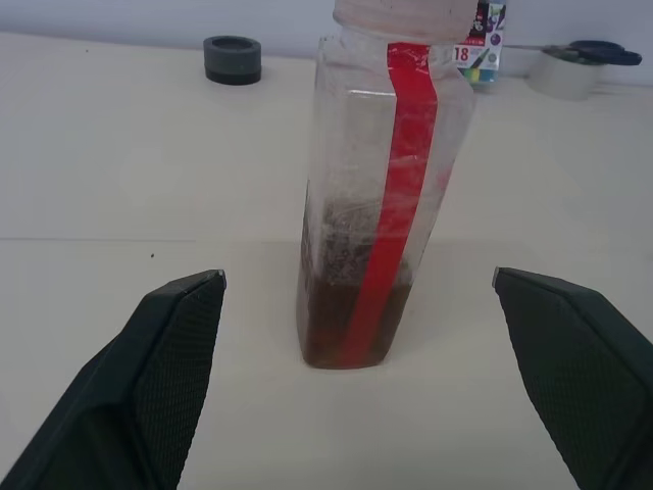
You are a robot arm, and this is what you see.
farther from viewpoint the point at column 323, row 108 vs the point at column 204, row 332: the point at column 323, row 108
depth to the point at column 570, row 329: 7.3 centimeters
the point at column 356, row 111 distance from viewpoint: 10.9 centimeters
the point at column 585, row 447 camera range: 6.9 centimeters
